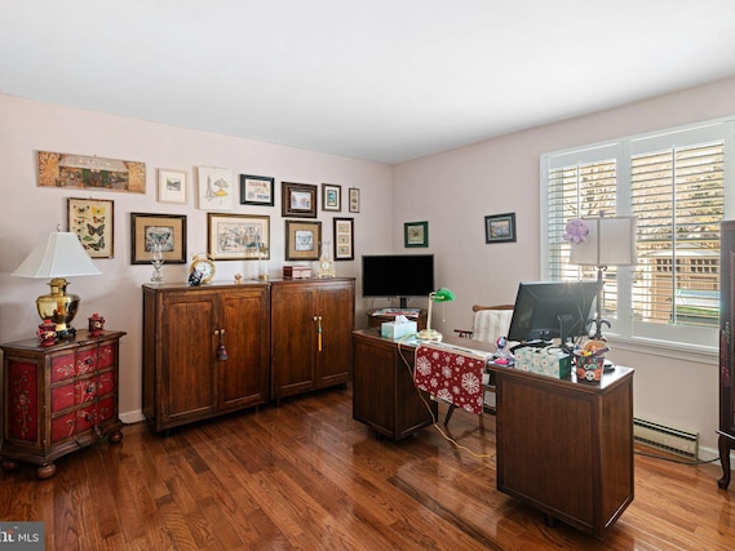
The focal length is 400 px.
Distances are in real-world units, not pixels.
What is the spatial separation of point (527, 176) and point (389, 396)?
2426mm

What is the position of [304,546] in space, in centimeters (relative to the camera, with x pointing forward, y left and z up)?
(198, 31, -133)

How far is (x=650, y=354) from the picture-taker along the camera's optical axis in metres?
3.05

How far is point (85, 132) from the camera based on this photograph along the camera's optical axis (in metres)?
3.23

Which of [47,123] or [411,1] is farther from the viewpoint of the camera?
[47,123]

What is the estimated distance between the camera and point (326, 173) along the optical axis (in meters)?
4.70

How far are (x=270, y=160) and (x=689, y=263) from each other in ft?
12.4

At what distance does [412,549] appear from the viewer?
196 cm

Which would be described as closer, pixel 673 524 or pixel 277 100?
pixel 673 524

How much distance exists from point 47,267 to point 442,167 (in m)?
3.74

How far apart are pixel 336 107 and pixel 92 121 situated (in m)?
1.97

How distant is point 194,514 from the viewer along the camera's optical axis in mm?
2248

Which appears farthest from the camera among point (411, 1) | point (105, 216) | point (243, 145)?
point (243, 145)

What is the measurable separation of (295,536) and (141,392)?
221 cm

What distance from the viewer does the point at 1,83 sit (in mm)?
2748

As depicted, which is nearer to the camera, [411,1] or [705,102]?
[411,1]

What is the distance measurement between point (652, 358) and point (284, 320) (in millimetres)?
3071

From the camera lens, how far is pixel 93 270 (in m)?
2.86

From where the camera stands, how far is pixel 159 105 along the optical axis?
3.16 metres

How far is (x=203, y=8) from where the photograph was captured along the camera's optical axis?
76.6 inches

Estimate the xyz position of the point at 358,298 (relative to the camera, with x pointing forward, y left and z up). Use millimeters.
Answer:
(4949, 110, -285)

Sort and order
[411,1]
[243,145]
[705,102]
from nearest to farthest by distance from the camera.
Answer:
[411,1]
[705,102]
[243,145]

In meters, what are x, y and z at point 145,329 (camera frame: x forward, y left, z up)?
(3.47, 1.90, -0.46)
